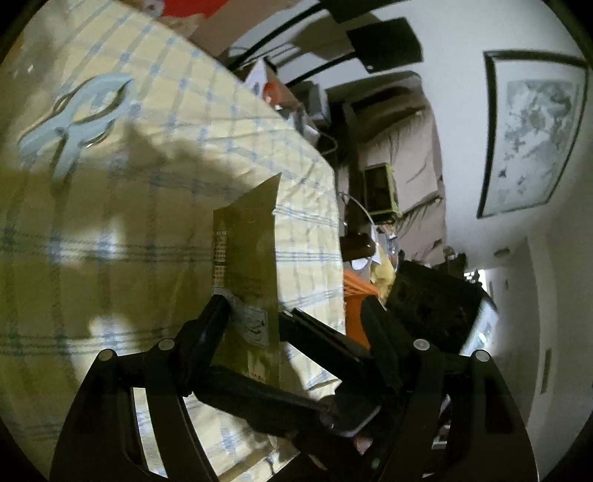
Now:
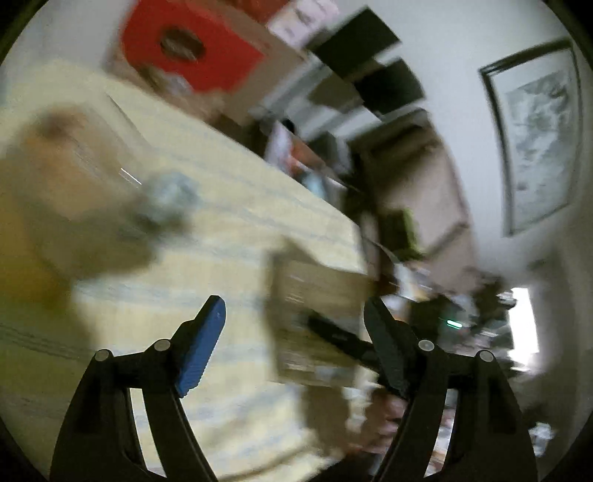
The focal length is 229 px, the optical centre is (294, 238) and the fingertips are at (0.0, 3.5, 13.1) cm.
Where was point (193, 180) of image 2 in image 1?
[144, 84]
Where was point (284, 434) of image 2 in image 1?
[237, 435]
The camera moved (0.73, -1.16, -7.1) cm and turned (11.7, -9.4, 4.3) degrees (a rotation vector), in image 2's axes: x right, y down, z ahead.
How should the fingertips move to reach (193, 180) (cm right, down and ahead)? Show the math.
Match in image 1: (144, 84)
Lens distortion: too large to triangulate
Depth ≈ 20.7 cm
Right of the camera ≈ -10.0 cm
Down from the camera ≈ -5.9 cm
From the fingertips = (right, down, depth) − fingertips = (-10.0, -5.9, 20.7) − (0.0, 3.5, 13.1) = (-10.0, -9.4, 7.6) cm
If I closed now, would that point be between the fingertips? no
